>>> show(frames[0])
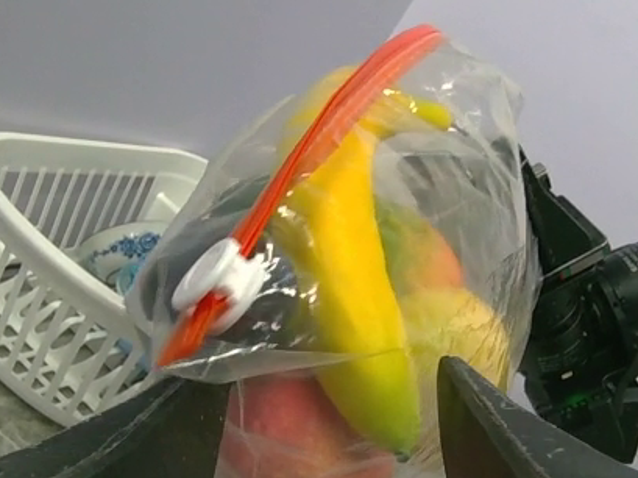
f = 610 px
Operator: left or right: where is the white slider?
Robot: left
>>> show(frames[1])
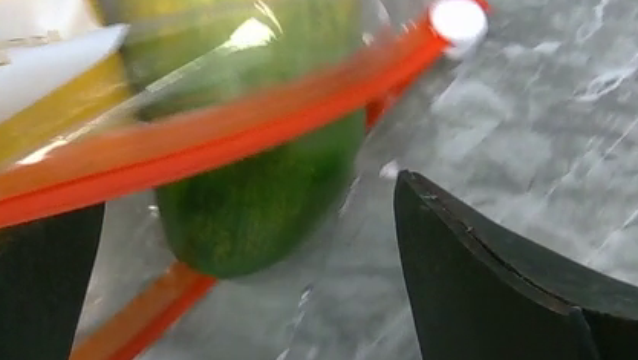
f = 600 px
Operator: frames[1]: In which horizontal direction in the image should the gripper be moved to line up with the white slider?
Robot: right
